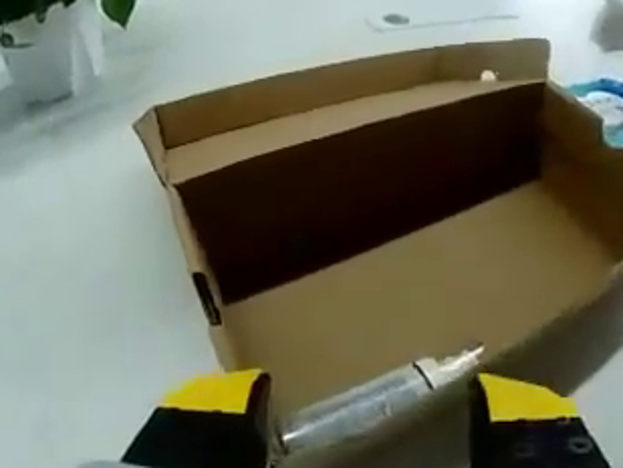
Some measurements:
Need to know the nearer one: the spot at x=136, y=309 or the spot at x=327, y=388.
[1] the spot at x=327, y=388
[2] the spot at x=136, y=309

1

Camera-to-spot at x=388, y=124 range?
[1] 25.5 centimetres
[2] 102.3 centimetres
[3] 12.7 centimetres
[4] 51.1 centimetres

1

Who's farther from the camera here, the spot at x=472, y=138 or the spot at x=301, y=120?
[1] the spot at x=472, y=138
[2] the spot at x=301, y=120

2

At what distance from the camera does the spot at x=345, y=196 appear?
[1] 39.5 centimetres
[2] 27.8 centimetres

2

how far the spot at x=301, y=120 from the spot at x=136, y=309
[1] 21.2 centimetres
[2] 14.1 centimetres

1

In this photo, does the spot at x=164, y=354 lie less than 20 centimetres from the point the shot was taken from?
[1] No
[2] Yes

1

